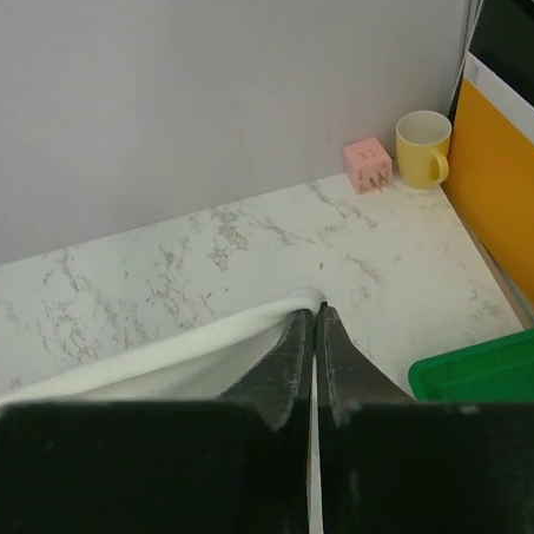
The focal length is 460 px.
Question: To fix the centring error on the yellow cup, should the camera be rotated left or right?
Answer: right

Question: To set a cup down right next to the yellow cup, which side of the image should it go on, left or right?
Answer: right

